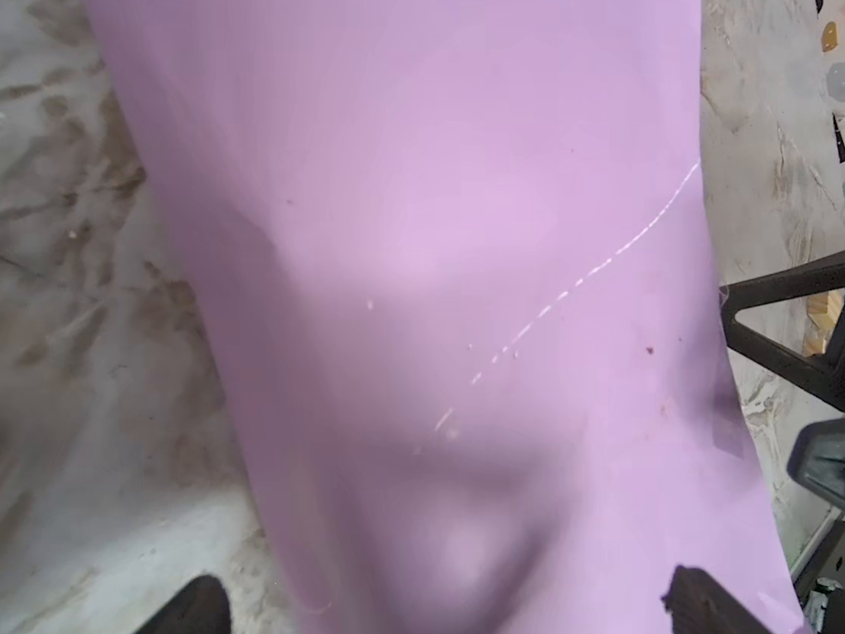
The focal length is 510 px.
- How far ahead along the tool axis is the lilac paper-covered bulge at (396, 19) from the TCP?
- About 1.5 in.
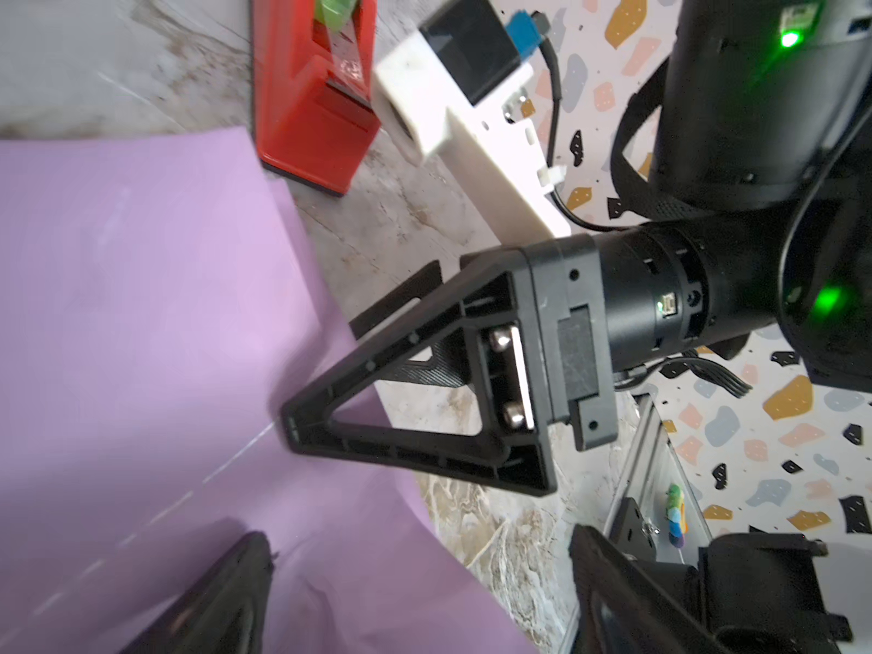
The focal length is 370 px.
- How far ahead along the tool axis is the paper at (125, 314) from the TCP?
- About 0.8 in.
